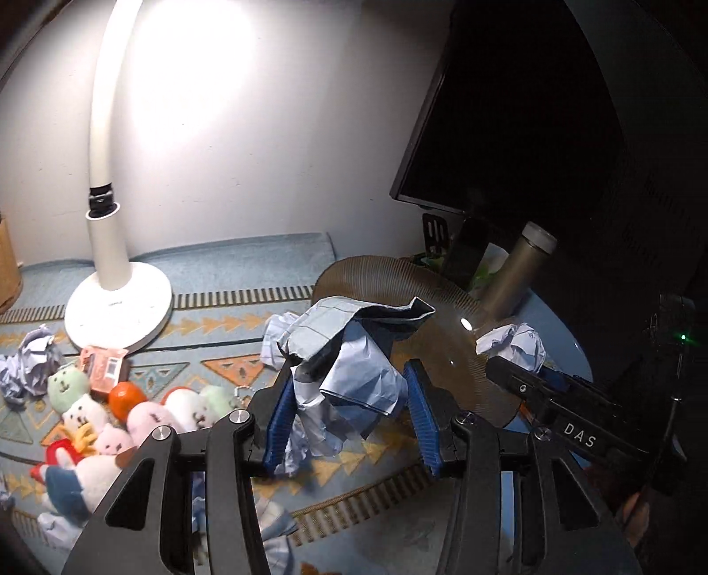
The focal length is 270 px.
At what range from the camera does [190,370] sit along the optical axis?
0.772 ft

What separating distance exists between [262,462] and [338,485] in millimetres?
182

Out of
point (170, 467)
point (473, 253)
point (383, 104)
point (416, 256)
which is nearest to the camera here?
point (170, 467)

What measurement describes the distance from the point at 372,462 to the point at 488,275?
1.393ft

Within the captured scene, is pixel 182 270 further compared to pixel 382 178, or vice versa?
pixel 382 178

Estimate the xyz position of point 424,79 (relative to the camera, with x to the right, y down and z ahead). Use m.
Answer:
(0.115, -0.337, 0.316)

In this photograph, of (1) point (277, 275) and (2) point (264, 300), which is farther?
(1) point (277, 275)

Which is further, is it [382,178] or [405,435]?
[382,178]

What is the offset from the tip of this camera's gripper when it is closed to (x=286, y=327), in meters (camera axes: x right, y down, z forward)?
(-0.068, 0.000, 0.149)

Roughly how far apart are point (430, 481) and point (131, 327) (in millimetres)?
352

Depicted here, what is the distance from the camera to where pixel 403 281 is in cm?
40.1

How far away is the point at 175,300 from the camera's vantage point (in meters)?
0.29

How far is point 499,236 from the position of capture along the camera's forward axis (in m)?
0.47

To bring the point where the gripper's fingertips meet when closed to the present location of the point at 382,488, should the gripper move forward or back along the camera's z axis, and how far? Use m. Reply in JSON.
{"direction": "forward", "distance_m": 0.072}

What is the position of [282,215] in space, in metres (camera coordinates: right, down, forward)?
(-0.103, -0.120, 0.391)

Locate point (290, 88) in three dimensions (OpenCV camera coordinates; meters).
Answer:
(-0.077, -0.263, 0.267)

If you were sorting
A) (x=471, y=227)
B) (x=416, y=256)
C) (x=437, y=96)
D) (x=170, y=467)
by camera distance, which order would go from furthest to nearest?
(x=416, y=256) > (x=471, y=227) > (x=437, y=96) > (x=170, y=467)

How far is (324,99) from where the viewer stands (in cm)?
29.4

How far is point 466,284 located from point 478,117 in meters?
0.30

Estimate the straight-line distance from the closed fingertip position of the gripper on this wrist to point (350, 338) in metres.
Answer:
0.03

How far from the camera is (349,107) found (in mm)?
315

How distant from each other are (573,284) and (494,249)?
7.66 inches

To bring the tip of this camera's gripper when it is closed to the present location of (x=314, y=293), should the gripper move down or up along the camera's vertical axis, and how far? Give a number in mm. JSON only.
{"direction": "up", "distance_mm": 36}

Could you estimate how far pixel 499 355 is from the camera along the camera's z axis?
0.18 m

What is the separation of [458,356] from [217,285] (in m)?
0.35

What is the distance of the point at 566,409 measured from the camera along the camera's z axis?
9.6cm

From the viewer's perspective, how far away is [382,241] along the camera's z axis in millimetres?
512
